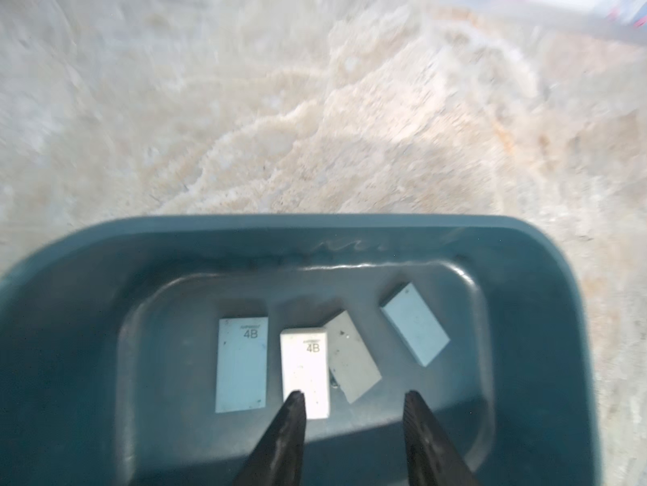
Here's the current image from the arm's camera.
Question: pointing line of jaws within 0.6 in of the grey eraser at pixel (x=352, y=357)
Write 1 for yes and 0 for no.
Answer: 0

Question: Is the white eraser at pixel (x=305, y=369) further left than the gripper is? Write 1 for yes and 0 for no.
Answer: 1

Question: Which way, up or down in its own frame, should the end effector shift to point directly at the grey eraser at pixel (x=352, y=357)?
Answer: down

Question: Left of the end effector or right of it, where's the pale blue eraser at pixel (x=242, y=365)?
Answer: left

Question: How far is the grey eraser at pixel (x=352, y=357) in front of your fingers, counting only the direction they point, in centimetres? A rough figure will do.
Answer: 5 cm

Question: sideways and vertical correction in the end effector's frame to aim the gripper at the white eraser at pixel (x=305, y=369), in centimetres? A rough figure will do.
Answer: left by 3 cm, then down by 3 cm

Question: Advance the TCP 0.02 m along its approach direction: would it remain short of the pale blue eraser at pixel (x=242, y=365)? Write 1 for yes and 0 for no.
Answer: 1

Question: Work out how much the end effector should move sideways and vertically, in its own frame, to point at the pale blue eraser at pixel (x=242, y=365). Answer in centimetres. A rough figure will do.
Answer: left by 6 cm, then down by 3 cm

